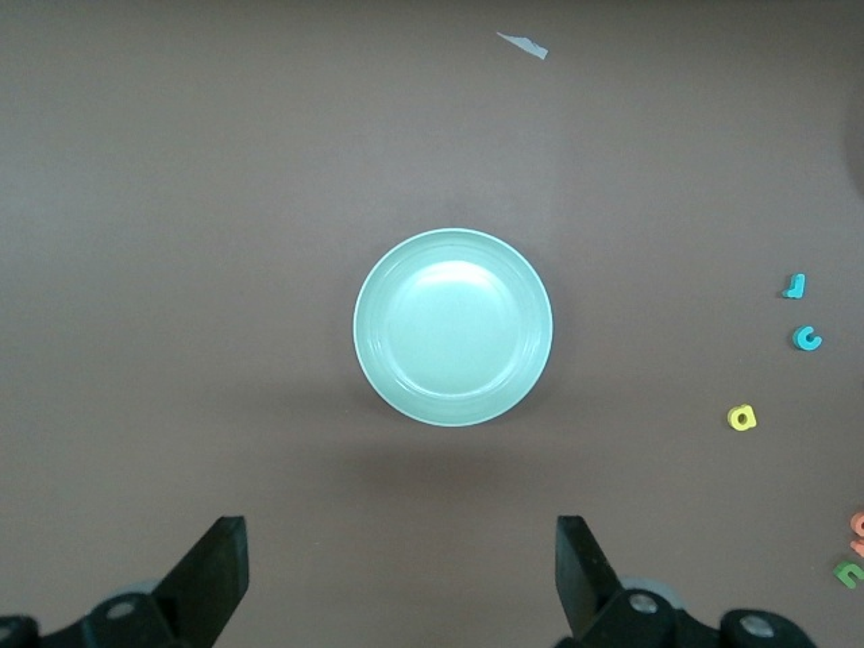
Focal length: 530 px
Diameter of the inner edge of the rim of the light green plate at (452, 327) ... 18.5 centimetres
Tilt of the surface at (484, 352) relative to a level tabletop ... 2°
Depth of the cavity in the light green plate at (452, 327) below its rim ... 1.8 centimetres
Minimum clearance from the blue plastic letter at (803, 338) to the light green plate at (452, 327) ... 25.4 centimetres
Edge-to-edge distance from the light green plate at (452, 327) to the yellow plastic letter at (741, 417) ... 20.5 centimetres
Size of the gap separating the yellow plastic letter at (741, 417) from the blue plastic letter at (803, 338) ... 7.7 centimetres
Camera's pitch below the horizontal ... 86°
